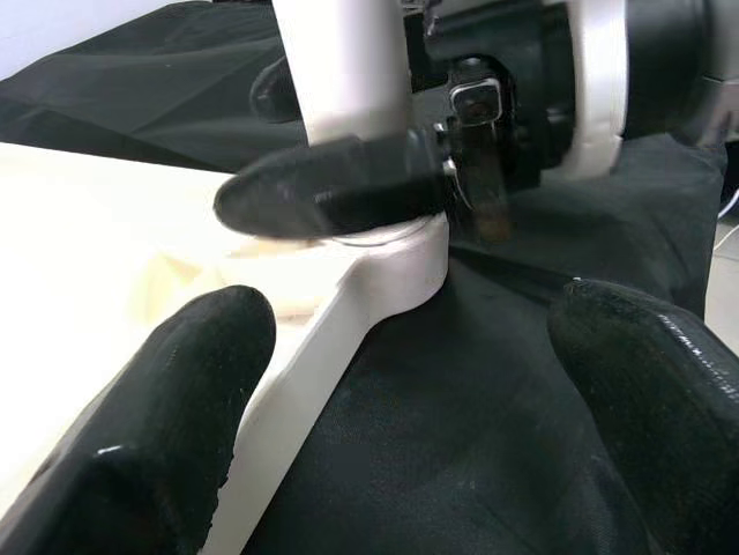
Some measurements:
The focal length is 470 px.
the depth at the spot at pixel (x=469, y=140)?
4.2 in.
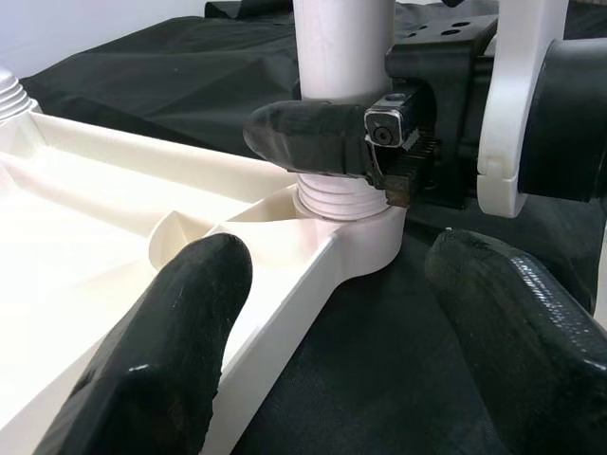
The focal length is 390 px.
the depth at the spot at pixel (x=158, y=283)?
2.8 in.
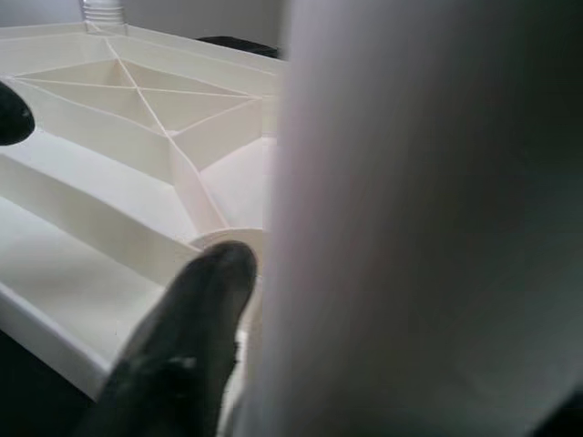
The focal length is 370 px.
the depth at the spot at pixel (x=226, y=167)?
8.9 in.
